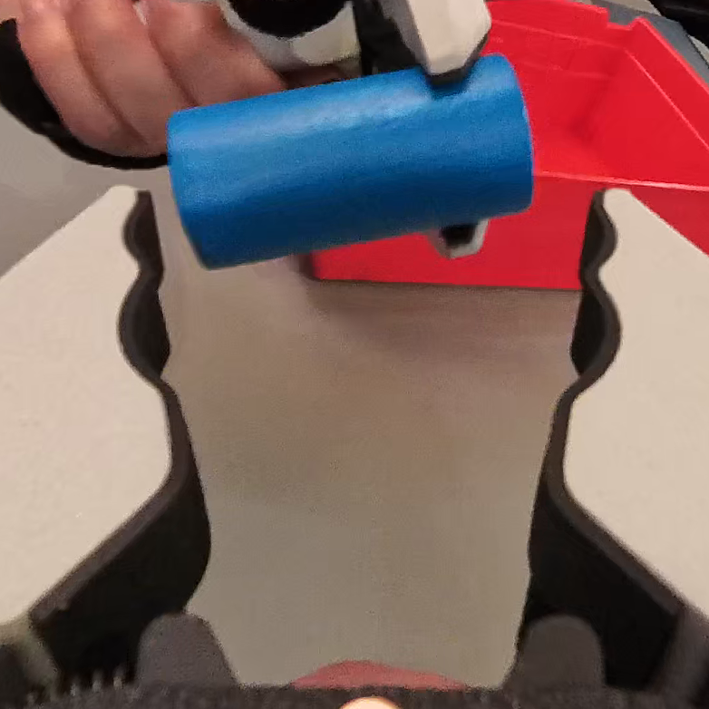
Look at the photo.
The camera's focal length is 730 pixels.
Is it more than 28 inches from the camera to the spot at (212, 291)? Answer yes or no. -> no
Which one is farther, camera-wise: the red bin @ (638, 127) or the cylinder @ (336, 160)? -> the red bin
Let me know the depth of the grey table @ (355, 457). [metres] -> approx. 0.349 metres
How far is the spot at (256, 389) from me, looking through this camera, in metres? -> approx. 0.355 metres
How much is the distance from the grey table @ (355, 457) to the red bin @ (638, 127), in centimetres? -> approx. 36.0 centimetres
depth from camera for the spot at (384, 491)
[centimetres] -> approx. 34.3 centimetres
